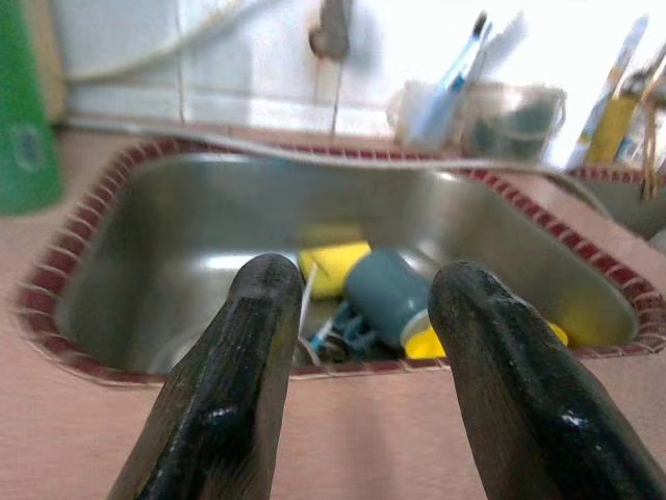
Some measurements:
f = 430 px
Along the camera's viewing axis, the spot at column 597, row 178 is 59.0 cm out.
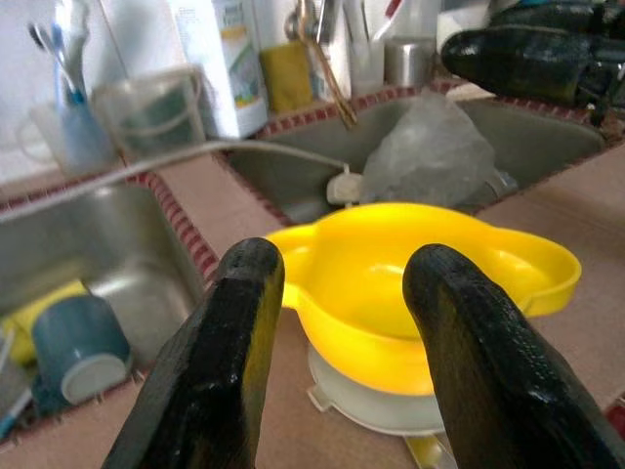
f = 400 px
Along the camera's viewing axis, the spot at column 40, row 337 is 39.8 cm out.
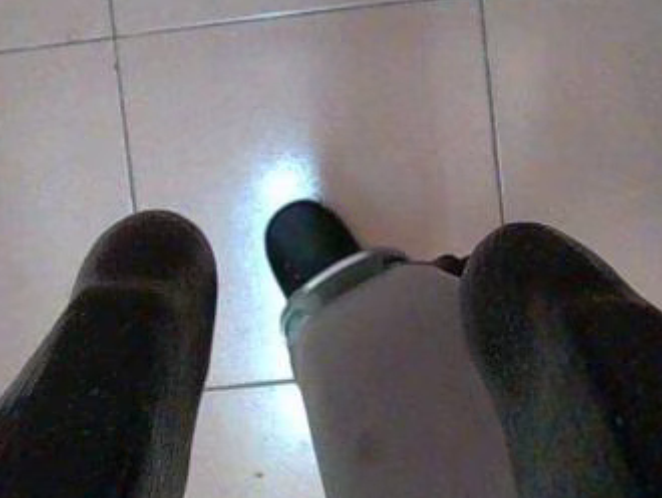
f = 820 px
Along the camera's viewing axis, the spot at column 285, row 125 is 64.4 cm out.
